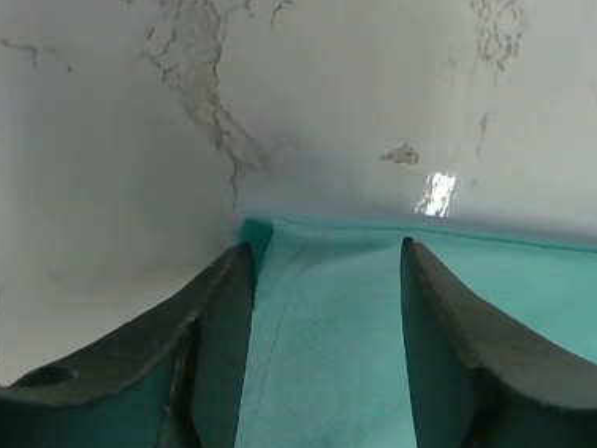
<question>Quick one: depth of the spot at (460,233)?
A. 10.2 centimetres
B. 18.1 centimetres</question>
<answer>B</answer>
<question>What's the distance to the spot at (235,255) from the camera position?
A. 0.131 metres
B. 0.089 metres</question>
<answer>A</answer>
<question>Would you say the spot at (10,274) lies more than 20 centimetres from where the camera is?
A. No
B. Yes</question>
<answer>A</answer>
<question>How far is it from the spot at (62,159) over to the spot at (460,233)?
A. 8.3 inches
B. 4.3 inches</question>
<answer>B</answer>
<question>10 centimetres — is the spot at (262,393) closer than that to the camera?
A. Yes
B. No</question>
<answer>B</answer>
